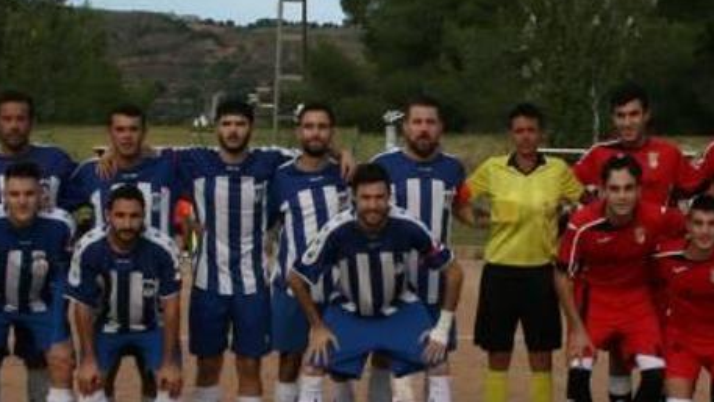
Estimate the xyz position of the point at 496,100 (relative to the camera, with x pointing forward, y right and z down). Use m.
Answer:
(44.42, 3.65, -2.63)

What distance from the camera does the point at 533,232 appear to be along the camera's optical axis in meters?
9.44

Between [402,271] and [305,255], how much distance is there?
0.57 m

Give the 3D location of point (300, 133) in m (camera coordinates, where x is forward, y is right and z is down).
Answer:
(9.51, -0.31, -0.37)

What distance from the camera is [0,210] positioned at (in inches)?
361

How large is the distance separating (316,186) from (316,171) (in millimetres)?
88

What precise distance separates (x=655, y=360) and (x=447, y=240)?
145cm

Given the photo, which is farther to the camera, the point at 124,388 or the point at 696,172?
the point at 124,388

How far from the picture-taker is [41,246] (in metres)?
9.23

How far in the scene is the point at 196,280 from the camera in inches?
374

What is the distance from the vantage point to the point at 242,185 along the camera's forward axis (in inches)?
373

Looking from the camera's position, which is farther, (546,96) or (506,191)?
(546,96)

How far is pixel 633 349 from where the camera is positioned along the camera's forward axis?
9.16 m

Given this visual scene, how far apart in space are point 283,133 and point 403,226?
33.7m

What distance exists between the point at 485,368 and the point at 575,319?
4.93m

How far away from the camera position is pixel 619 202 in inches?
352

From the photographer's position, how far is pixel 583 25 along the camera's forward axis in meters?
37.2

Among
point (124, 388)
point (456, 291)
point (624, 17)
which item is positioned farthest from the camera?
point (624, 17)

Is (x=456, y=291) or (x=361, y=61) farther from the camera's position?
(x=361, y=61)

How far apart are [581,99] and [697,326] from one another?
92.9ft

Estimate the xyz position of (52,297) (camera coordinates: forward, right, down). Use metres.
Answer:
(9.33, -1.65, 0.53)

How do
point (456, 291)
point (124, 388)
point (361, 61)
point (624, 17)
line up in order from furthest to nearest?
point (361, 61) > point (624, 17) > point (124, 388) > point (456, 291)

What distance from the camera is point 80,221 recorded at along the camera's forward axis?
9854 mm
